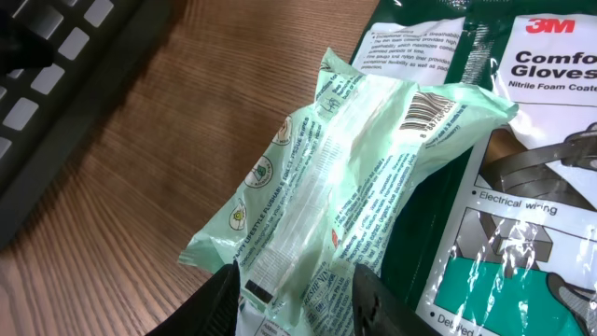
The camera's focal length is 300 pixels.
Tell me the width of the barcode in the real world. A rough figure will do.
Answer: Around 1 centimeter.
